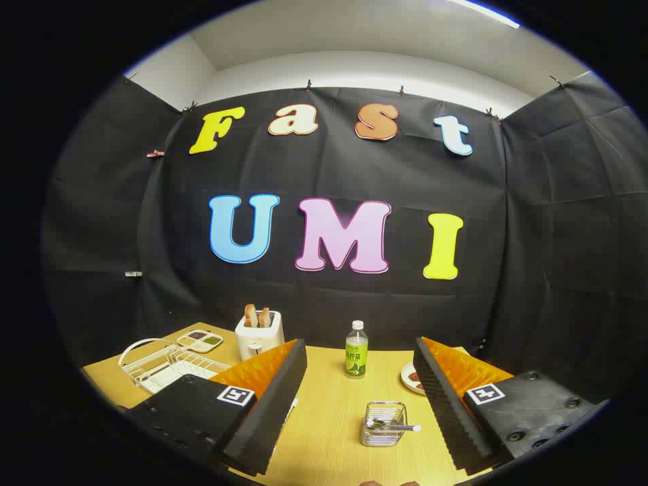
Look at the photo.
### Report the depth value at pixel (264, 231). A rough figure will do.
Approximately 83 cm.

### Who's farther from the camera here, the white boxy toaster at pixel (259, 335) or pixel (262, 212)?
Pixel (262, 212).

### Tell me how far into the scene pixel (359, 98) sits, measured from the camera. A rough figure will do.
Approximately 84 cm.

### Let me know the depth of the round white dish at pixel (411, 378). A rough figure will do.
Approximately 46 cm.

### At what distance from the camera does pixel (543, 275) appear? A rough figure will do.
Approximately 52 cm.

